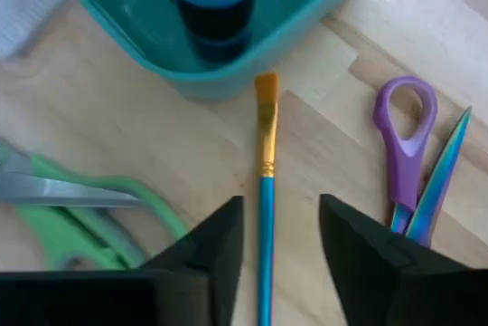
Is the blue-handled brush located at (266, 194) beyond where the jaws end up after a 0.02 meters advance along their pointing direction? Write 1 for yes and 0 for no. 1
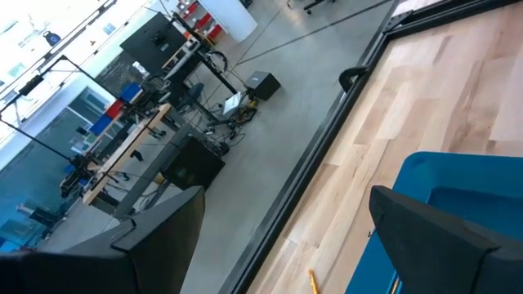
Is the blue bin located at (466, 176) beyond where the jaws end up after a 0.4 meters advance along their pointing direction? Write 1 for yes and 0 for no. 0
